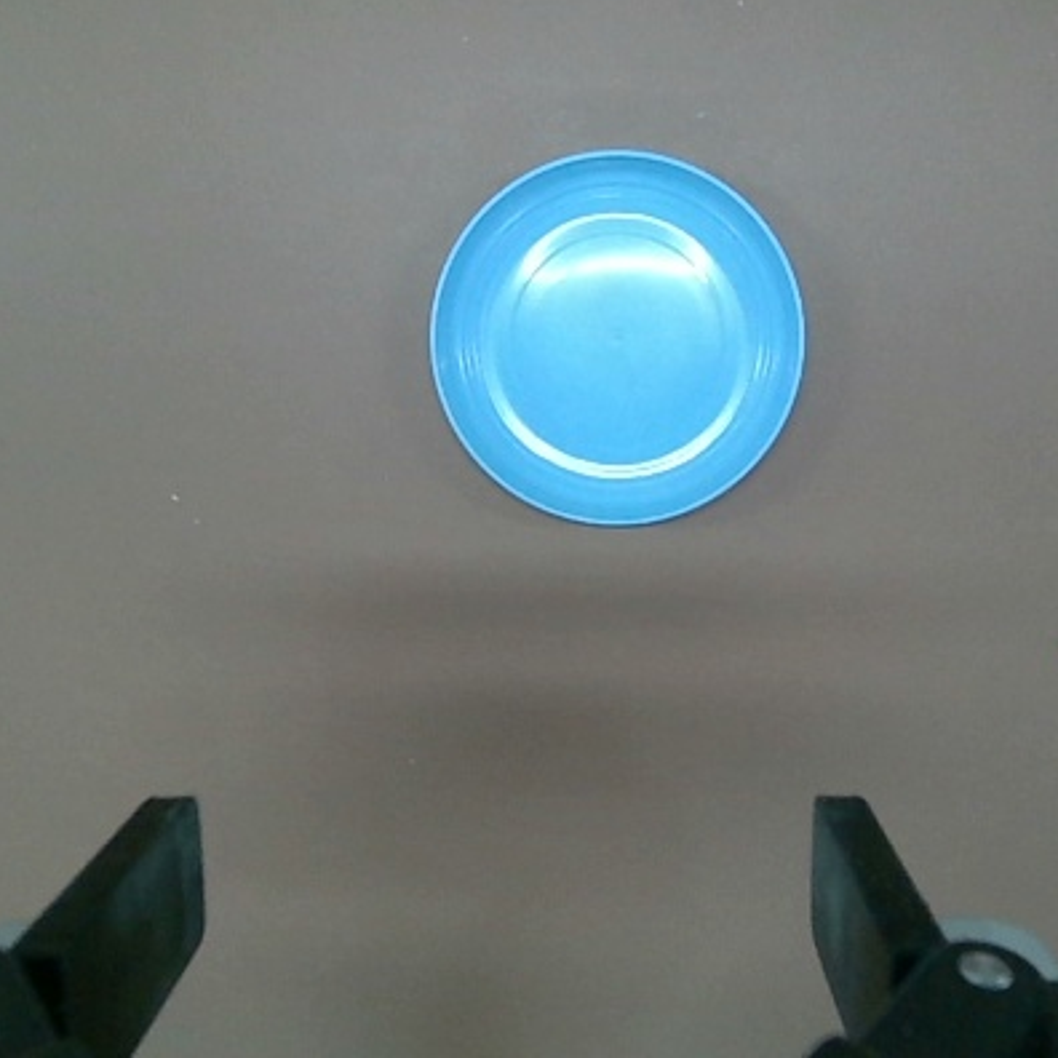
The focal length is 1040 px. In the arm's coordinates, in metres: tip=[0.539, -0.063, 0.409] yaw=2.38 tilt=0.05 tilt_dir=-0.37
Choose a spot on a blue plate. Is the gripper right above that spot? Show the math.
Blue plate: at (618, 337)
Spot straight below the gripper: (590, 463)
Error right in the image ≈ 0.016 m
Error up in the image ≈ 0.068 m
Image right, in the arm's axes = (cos(yaw), sin(yaw)) = (cos(2.38), sin(2.38)) = (-0.724, 0.690)
Image up, in the arm's axes = (-sin(yaw), cos(yaw)) = (-0.690, -0.724)
Move = error right × image right + error up × image up = 0.016 × (-0.724, 0.690) + 0.068 × (-0.690, -0.724) = (-0.059, -0.038) m
Goal = tip + move = (0.539, -0.063) + (-0.059, -0.038) = (0.480, -0.101) m
Distance to move = √((-0.059)² + (-0.038)²) = 0.070 m
Lined up (within 0.02 m)? 0.070 ≥ 0.02, so no
